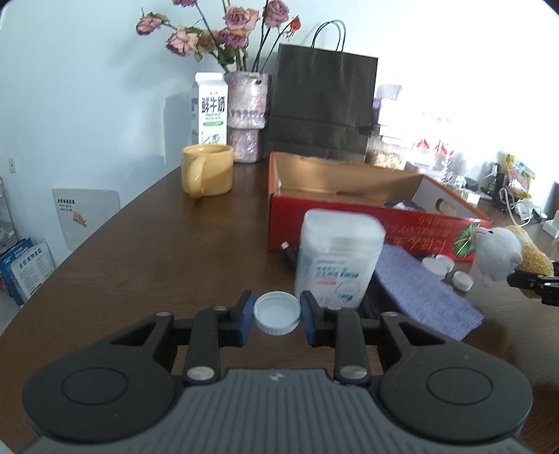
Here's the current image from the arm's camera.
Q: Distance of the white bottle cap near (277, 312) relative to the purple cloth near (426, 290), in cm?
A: 17.2 centimeters
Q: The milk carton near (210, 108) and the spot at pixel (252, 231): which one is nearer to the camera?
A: the spot at pixel (252, 231)
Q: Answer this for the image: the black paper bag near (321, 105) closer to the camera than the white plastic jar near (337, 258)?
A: no
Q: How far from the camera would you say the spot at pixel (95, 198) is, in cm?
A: 85.6 centimeters
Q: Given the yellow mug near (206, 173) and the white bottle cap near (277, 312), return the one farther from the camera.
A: the yellow mug
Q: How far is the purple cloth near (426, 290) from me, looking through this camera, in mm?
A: 220 millimeters
